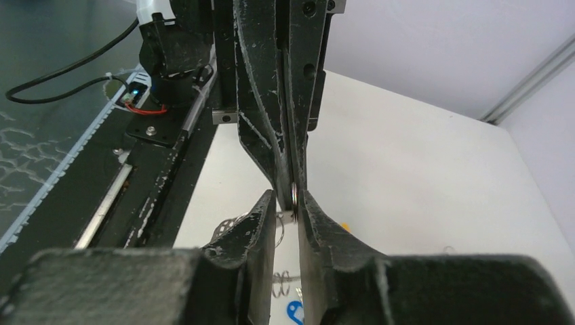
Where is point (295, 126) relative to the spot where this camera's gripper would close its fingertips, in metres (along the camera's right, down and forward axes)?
(0.005, -0.038, 0.015)

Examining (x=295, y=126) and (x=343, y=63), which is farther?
(x=343, y=63)

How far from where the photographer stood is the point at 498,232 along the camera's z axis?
526mm

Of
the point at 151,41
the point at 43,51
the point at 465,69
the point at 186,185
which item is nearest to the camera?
the point at 151,41

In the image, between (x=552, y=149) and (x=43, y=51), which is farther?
(x=552, y=149)

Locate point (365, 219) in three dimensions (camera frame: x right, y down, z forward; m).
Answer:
(0.120, 0.089, 0.462)

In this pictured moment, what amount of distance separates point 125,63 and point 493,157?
79.2cm

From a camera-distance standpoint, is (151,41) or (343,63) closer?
(151,41)

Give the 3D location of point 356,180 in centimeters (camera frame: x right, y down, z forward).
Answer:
(11.4, 3.1, 50.5)

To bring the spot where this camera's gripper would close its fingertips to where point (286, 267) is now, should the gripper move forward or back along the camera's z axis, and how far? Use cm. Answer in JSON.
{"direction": "forward", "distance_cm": 22.9}

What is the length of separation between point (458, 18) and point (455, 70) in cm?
13.3

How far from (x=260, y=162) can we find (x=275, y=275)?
0.729 ft

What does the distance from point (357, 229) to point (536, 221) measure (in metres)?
0.41

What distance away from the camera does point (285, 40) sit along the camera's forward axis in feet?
0.54

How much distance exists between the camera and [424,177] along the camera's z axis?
0.56 metres

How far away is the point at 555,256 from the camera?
529 millimetres

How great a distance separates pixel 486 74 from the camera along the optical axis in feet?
2.38

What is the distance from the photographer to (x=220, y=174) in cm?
43.4

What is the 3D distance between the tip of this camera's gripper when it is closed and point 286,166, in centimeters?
2.0

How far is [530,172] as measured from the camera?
2.200 ft

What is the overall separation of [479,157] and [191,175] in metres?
0.61

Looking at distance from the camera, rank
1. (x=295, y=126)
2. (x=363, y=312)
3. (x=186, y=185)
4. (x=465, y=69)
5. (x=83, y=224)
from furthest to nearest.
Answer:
(x=465, y=69) > (x=186, y=185) > (x=83, y=224) > (x=295, y=126) > (x=363, y=312)

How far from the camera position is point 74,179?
36.3 centimetres

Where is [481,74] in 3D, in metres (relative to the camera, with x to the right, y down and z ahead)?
(0.482, -0.223, 0.727)

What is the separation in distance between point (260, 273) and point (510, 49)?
847mm

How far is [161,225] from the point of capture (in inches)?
14.68

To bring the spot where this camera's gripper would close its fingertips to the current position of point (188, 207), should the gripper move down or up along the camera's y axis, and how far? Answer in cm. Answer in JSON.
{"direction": "down", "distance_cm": 4.3}
